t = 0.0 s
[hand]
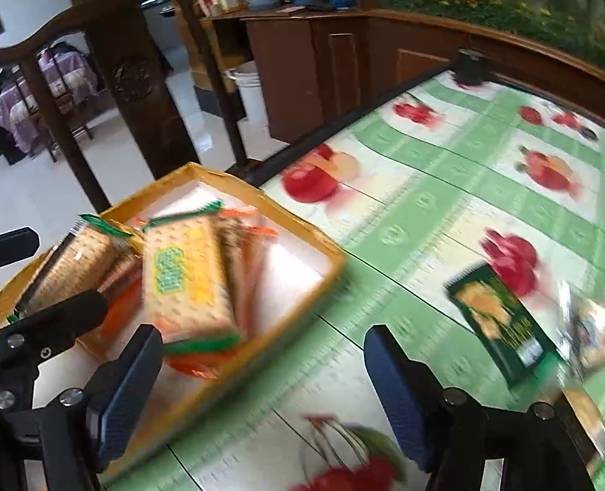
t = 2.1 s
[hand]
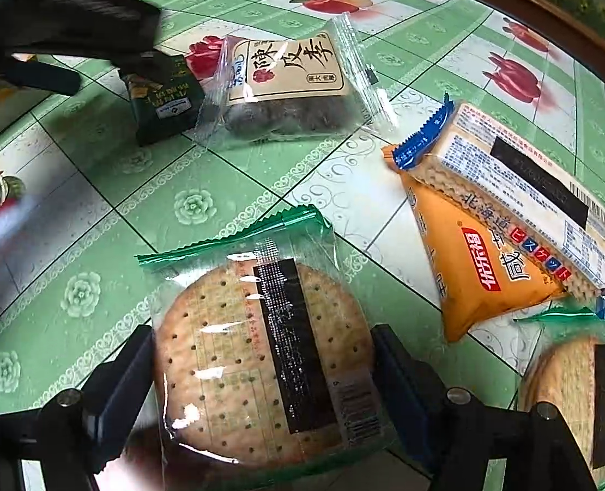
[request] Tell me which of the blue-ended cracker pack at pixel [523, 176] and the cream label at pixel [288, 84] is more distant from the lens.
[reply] cream label
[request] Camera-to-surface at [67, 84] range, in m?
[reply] 0.166
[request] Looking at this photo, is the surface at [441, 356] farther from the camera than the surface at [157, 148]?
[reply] no
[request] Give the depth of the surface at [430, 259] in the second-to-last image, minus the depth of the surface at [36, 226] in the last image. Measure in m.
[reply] 0.110
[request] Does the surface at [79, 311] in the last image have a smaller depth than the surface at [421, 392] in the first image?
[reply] no
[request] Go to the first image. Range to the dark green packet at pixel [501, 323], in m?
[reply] 0.195
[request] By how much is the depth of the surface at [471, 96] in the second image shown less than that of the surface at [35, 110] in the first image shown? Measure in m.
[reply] 1.616
